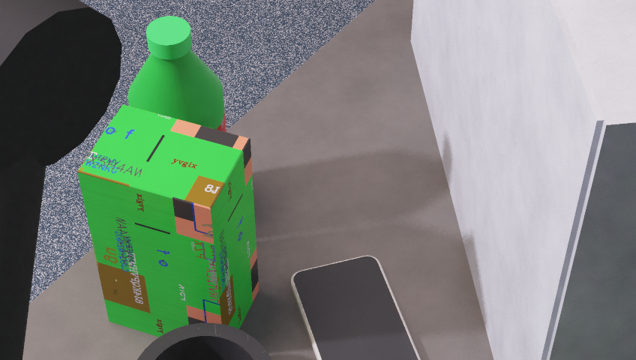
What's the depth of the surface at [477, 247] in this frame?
That's 92.5 centimeters.

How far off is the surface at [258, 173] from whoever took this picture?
The surface at [258, 173] sits about 102.5 centimeters away.

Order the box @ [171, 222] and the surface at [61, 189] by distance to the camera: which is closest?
Looks like the box @ [171, 222].

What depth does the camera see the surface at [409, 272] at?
The surface at [409, 272] sits about 95.7 centimeters away.

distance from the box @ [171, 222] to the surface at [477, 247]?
Roughly 24.3 centimeters.

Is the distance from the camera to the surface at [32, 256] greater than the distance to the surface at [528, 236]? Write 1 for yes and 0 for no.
0

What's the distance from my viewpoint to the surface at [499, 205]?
It's roughly 83.9 centimeters from the lens.

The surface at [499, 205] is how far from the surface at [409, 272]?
approx 13.9 centimeters

